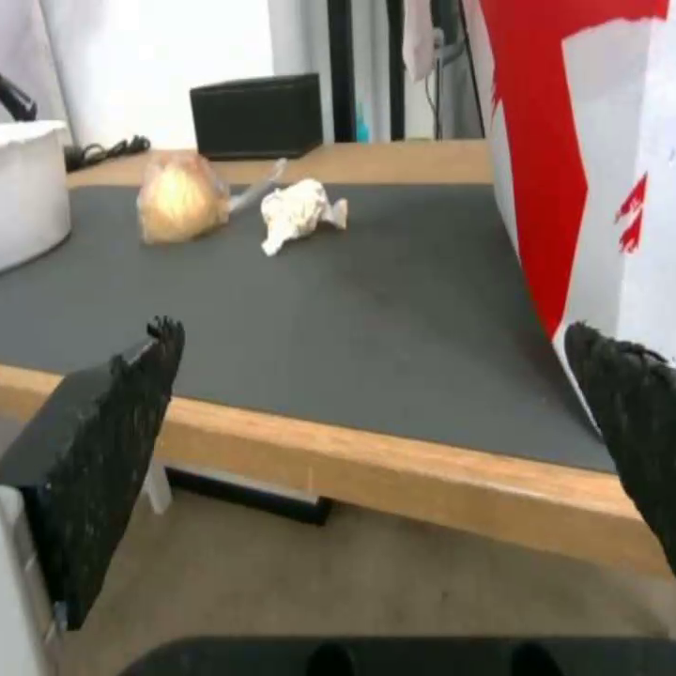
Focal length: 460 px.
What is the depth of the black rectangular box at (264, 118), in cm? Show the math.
Real span ≈ 22.3 cm
Opposite edges: (195, 125), (320, 113)
Apparent span = √((320 − 195)² + (125 − 113)²) = 126 px
Depth = focal length × real span ÷ apparent span = 460 × 22.3 ÷ 126 = 81.4 cm
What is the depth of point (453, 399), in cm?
25.0
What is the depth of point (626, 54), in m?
0.175
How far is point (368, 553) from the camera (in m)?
1.164
